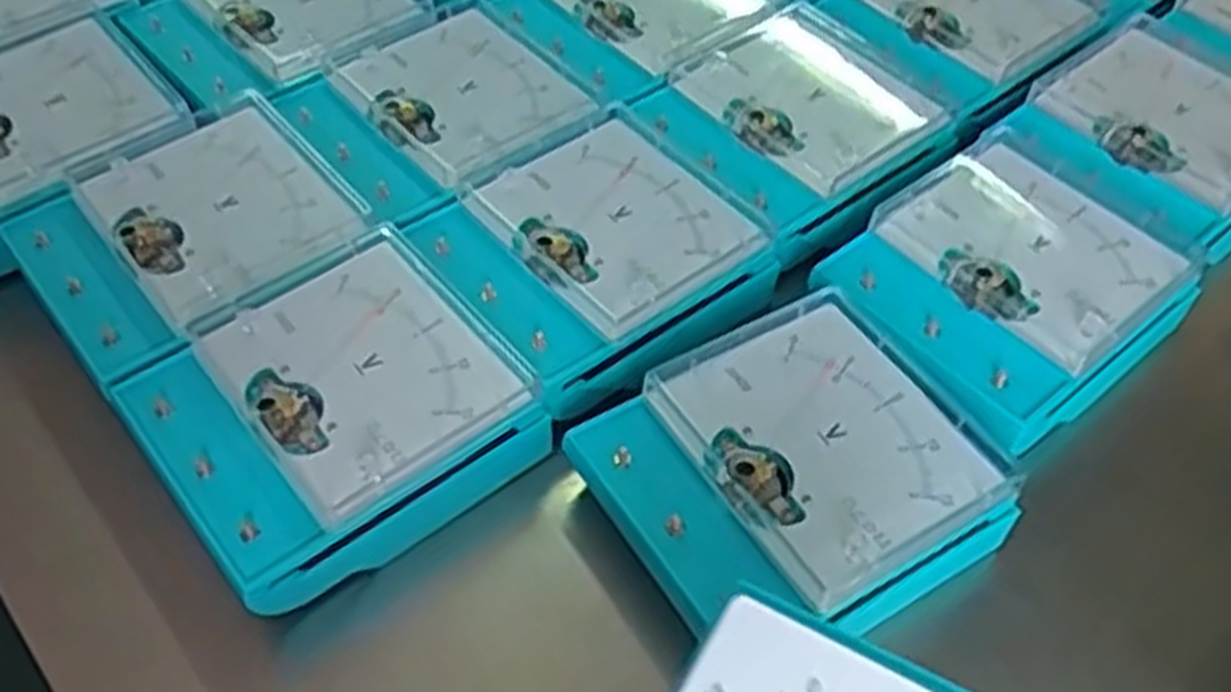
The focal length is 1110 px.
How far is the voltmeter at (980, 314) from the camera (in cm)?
43.1
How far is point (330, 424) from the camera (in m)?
0.365
